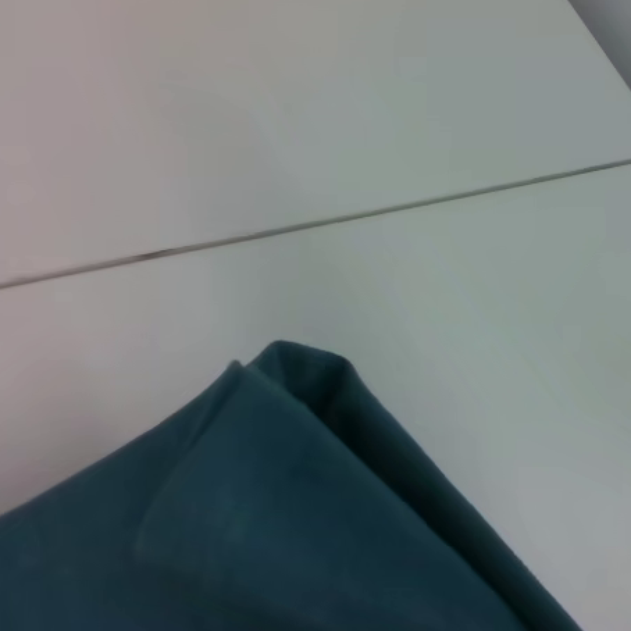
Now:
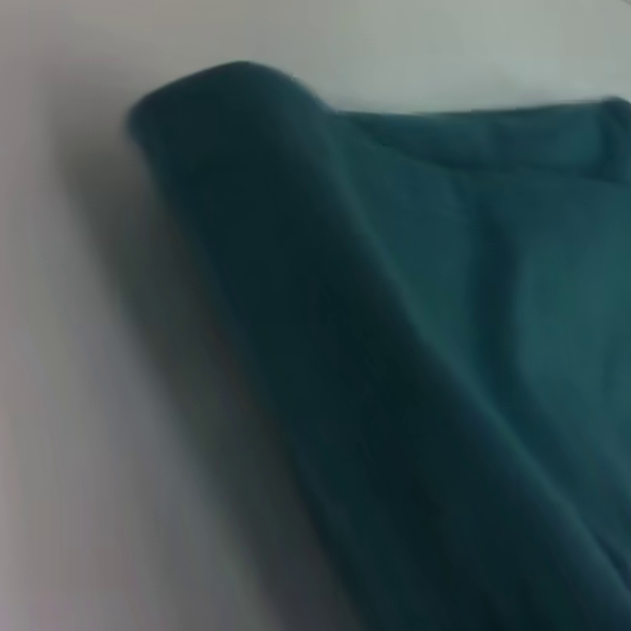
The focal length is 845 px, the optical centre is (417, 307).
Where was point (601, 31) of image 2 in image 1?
[296, 278]
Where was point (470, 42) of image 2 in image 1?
[124, 400]
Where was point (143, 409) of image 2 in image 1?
out of view
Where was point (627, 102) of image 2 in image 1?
[332, 345]
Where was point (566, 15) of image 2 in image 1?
[248, 290]
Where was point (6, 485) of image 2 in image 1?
out of view
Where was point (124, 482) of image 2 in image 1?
out of view
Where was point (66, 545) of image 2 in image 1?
out of view
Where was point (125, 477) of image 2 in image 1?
out of view
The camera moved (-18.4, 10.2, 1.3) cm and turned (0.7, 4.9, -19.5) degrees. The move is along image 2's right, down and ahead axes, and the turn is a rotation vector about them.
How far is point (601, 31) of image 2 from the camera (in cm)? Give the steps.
Match in image 1: (296, 278)
Lens distortion: small
Corrected for the turn = (296, 278) rotated by (-0.7, -4.9, 19.5) degrees = (238, 236)
Shift in x = 238 - 601 = -363 px
Pixels from centre = 238 - 417 = -179 px
Depth = (focal length · move right - pixels from centre · move ahead) / shift = (845 · (-18.4) - (-179) · 1.3) / (-363) = (-15548 - (-232.7)) / (-363) = -15315.3 / (-363) = 42.2 cm
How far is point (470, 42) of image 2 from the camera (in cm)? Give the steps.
Match in image 1: (124, 400)
Lens distortion: small
Corrected for the turn = (124, 400) rotated by (-0.7, -4.9, 19.5) degrees = (25, 294)
Shift in x = 25 - 470 = -445 px
Pixels from centre = 25 - 417 = -392 px
Depth = (focal length · move right - pixels from centre · move ahead) / shift = (845 · (-18.4) - (-392) · 1.3) / (-445) = (-15548 - (-509.6)) / (-445) = -15038.4 / (-445) = 33.8 cm
